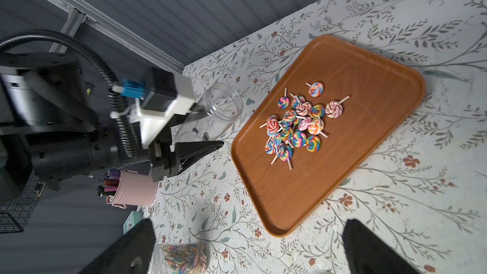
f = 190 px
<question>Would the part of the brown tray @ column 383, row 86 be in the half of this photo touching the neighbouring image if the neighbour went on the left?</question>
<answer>no</answer>
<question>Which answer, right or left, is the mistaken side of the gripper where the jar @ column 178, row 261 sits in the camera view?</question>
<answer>right</answer>
